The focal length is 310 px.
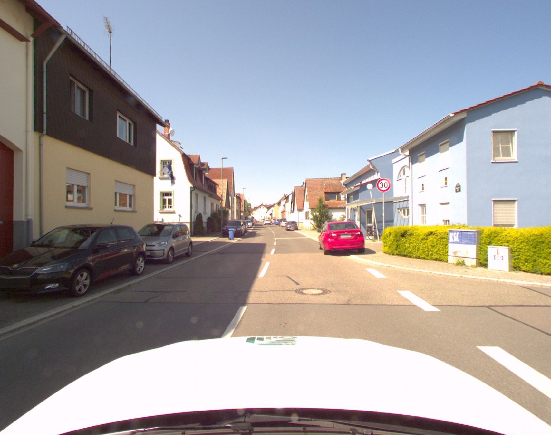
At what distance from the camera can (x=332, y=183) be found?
156 ft

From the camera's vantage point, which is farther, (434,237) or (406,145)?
(406,145)

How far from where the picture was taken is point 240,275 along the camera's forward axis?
29.5 feet

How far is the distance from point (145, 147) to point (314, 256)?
11095 mm

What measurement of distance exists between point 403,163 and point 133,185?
17.2 m

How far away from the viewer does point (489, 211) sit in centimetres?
1278

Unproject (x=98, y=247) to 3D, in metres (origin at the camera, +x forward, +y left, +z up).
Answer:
(7.01, 4.04, -0.67)

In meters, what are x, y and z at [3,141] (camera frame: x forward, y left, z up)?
(8.30, 7.40, 2.03)

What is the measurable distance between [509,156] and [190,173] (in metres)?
23.7

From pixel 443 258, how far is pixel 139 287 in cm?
940

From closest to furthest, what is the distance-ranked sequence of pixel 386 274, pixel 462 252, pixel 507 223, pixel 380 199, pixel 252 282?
pixel 252 282 < pixel 386 274 < pixel 462 252 < pixel 507 223 < pixel 380 199

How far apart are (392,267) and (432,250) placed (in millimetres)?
1968

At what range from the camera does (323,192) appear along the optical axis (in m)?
46.9

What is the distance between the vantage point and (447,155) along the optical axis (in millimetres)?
14642

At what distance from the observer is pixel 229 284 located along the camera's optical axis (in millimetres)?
7527

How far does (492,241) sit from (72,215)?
13579mm

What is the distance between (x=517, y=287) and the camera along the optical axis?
23.3 ft

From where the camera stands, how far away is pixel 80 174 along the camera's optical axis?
11.4 m

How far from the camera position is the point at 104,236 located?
765 centimetres

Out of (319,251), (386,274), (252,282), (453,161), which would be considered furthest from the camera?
(319,251)

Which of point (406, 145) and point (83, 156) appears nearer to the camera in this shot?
point (83, 156)

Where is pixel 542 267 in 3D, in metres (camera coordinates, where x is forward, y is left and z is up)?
(8.14, -6.78, -1.27)

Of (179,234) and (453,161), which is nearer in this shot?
(179,234)
